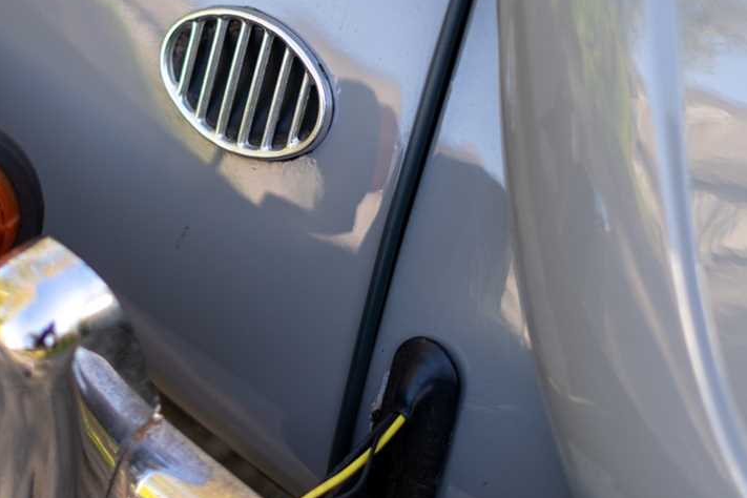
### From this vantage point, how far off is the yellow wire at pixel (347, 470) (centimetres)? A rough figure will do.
98

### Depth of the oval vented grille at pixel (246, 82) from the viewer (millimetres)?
1031

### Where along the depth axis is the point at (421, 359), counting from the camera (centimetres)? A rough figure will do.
98

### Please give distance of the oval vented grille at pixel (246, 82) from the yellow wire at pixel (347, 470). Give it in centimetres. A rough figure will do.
19

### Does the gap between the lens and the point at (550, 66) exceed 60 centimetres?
Yes

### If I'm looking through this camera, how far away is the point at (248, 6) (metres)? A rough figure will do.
1.03

